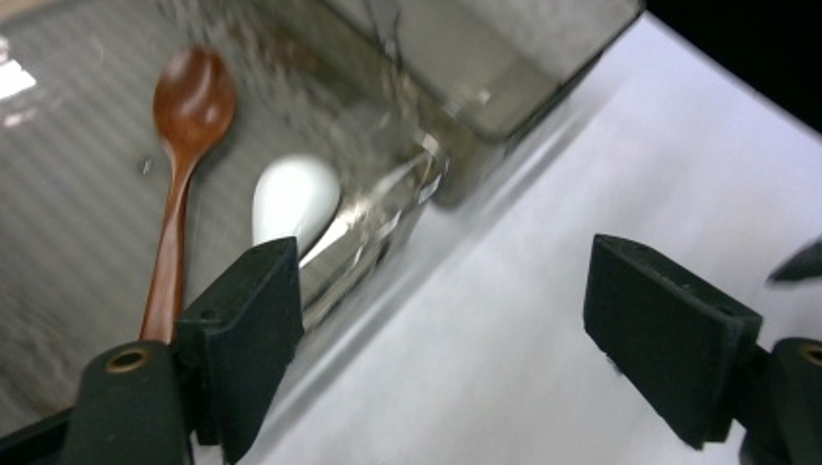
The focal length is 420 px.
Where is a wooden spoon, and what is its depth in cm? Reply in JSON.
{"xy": [194, 97], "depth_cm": 22.1}
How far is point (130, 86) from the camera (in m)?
0.240
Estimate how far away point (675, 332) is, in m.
0.073
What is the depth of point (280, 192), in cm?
21.6
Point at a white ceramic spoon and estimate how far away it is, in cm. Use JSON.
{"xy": [297, 185], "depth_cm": 21.8}
